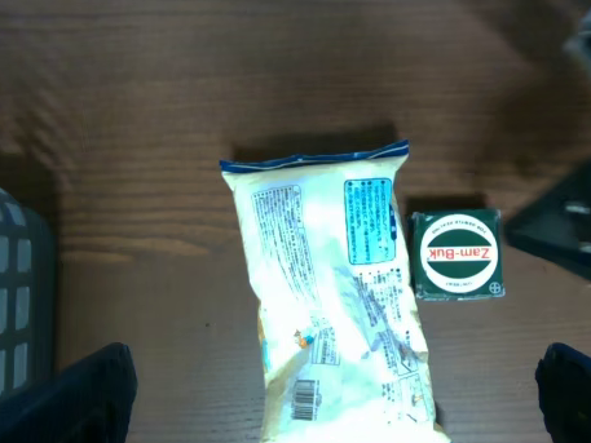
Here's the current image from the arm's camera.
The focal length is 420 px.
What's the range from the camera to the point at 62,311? 0.335 metres
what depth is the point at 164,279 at 0.331 metres
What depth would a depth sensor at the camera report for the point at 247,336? 0.320 metres
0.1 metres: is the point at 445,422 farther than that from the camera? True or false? true
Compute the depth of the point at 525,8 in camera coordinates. 0.327 metres
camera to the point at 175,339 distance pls 0.325 metres
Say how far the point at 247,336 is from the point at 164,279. 0.077 metres
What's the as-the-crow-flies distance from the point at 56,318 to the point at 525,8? 0.446 metres
